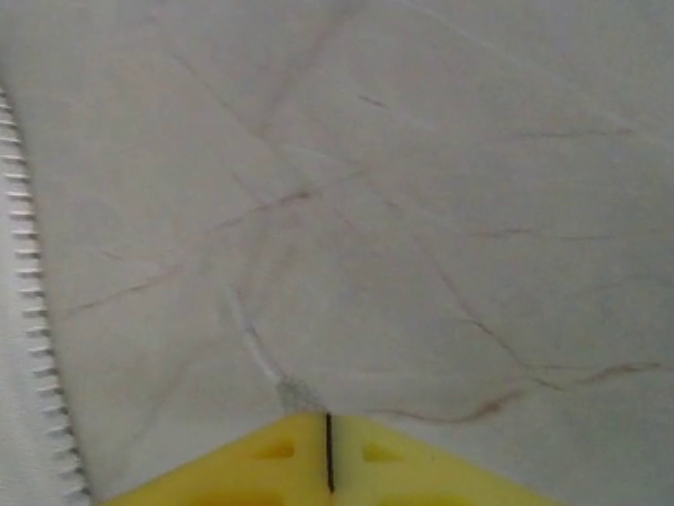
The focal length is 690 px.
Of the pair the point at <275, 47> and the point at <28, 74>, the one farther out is the point at <28, 74>.
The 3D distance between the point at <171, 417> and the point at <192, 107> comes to seven centimetres.
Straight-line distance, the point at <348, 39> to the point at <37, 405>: eleven centimetres.
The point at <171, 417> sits sixteen centimetres from the camera.
